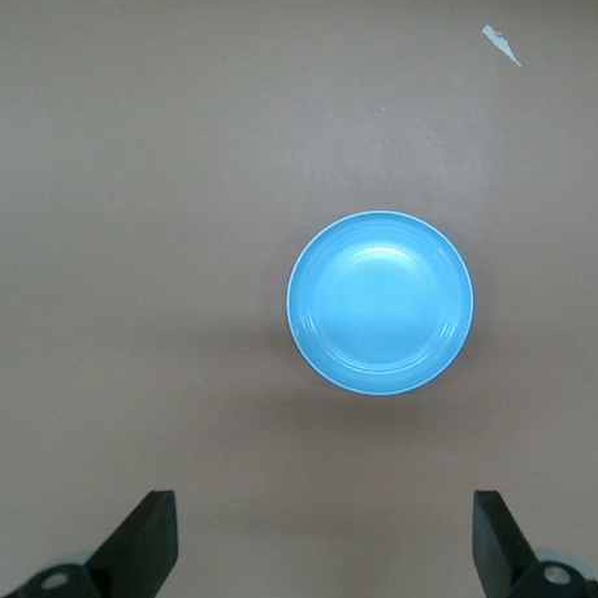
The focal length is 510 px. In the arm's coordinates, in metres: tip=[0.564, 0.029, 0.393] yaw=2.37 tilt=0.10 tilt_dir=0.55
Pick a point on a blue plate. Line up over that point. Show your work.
Blue plate: at (380, 302)
Where the gripper would land: (357, 301)
Offset right in the picture ≈ 0.025 m
Offset up in the picture ≈ -0.001 m
Picture right, in the arm's axes = (cos(yaw), sin(yaw)) = (cos(2.37), sin(2.37)) = (-0.717, 0.697)
Picture up, in the arm's axes = (-sin(yaw), cos(yaw)) = (-0.697, -0.717)
Move = offset right × picture right + offset up × picture up = 0.025 × (-0.717, 0.697) + (-0.001) × (-0.697, -0.717) = (-0.017, 0.018) m
Goal = tip + move = (0.564, 0.029) + (-0.017, 0.018) = (0.547, 0.047) m
Distance to move = √((-0.017)² + 0.018²) = 0.025 m
Already lined up (within 0.02 m)? 0.025 ≥ 0.02, so no
